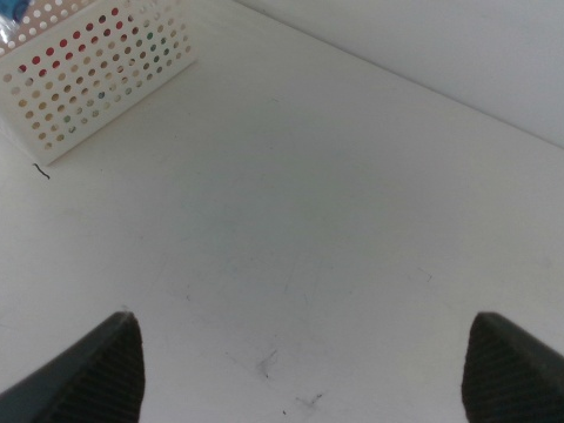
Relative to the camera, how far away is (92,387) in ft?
0.30

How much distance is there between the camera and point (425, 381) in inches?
17.23

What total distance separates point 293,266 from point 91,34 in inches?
12.01

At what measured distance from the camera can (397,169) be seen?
1.867 ft

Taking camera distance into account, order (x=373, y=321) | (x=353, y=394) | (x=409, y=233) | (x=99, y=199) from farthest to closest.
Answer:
(x=99, y=199) → (x=409, y=233) → (x=373, y=321) → (x=353, y=394)

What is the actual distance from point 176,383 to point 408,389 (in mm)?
190

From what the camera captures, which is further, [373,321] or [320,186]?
[320,186]

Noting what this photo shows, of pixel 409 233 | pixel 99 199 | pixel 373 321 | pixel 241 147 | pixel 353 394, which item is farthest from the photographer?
pixel 241 147

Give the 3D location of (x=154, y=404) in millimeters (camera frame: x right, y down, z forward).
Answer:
(-104, 158, 432)

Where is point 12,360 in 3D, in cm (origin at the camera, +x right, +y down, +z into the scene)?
(-23.5, 13.0, 45.8)

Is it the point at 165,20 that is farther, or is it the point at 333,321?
the point at 165,20

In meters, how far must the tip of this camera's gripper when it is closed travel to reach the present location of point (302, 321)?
0.36

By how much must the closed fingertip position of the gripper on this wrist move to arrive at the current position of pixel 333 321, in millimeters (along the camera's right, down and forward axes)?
(41, 64, 351)

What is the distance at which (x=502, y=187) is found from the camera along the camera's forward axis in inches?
21.71

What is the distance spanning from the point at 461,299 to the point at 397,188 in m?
0.13

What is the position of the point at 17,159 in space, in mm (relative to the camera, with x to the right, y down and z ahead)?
(-300, -59, 595)

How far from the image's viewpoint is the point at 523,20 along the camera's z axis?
49.9cm

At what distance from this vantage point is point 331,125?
611 millimetres

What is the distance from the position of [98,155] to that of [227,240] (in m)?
0.19

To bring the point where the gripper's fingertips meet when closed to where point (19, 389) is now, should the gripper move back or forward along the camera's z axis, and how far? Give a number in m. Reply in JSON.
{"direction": "back", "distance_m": 0.036}

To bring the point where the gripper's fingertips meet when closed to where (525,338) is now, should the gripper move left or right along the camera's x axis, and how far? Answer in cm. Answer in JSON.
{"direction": "right", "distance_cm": 4.2}

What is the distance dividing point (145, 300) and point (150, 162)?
169mm

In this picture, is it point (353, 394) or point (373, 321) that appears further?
point (373, 321)

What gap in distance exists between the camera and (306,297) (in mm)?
484

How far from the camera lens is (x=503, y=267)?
49.8 cm

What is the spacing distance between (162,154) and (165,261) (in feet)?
0.46

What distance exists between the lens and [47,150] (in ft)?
1.85
